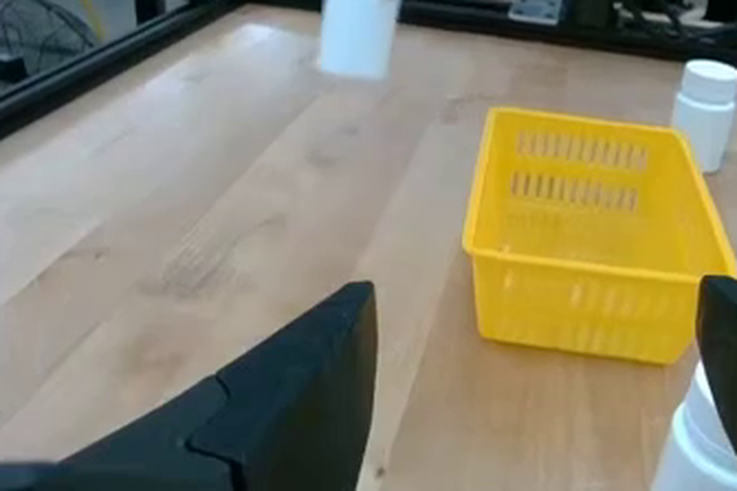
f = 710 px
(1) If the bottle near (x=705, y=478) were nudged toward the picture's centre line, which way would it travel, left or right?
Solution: Left
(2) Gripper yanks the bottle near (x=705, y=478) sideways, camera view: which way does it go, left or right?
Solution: Left
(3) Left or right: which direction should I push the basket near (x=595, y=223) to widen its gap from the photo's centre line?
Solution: Right
